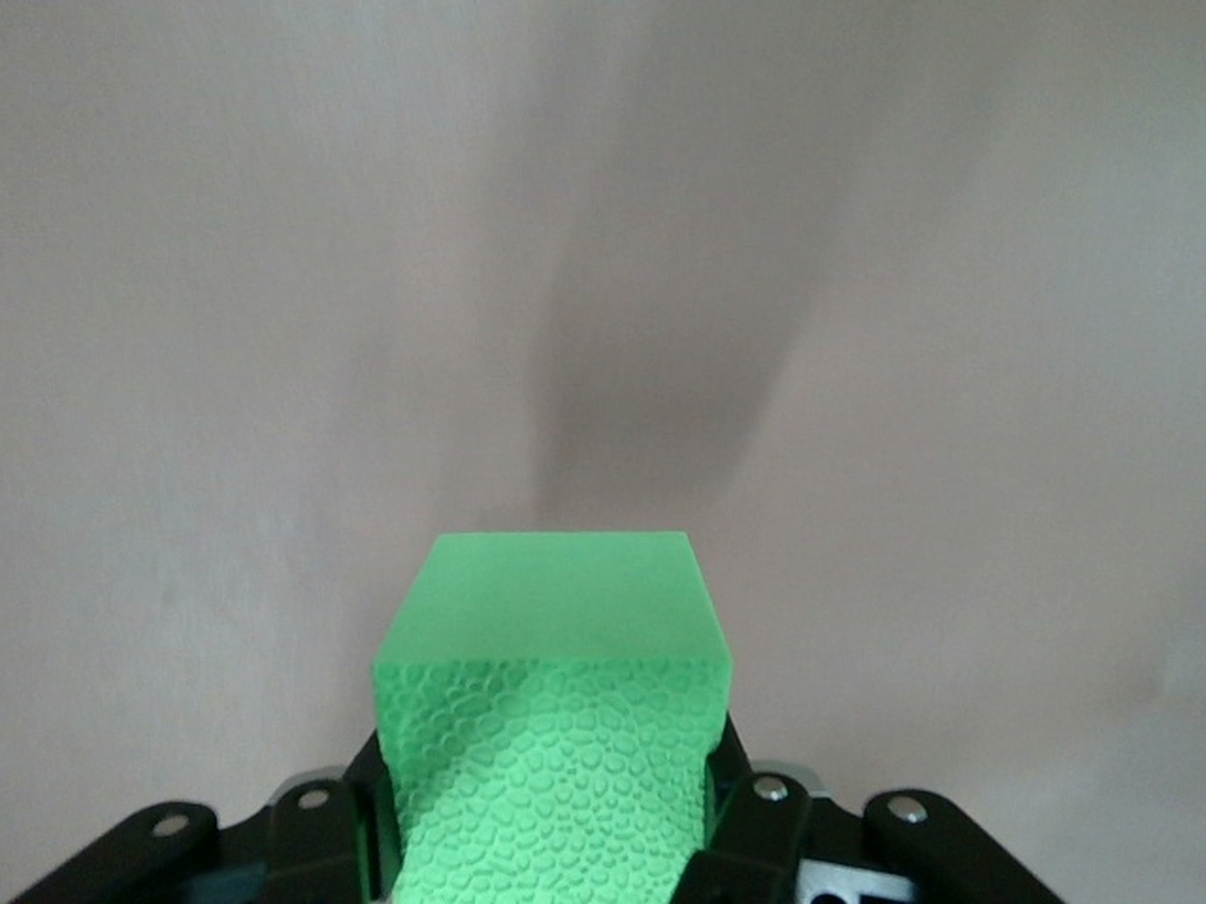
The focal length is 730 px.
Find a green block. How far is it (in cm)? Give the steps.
Location: (554, 669)
Opposite edges: (379, 718), (724, 718)
Apparent size = 724 − 379 = 345 px
Real size ≈ 5.8 cm
Depth = focal length × real size ÷ apparent size = 730 × 5.8 ÷ 345 = 12.3 cm
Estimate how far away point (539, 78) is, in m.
0.20
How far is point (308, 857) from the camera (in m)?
0.09
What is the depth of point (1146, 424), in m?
0.28
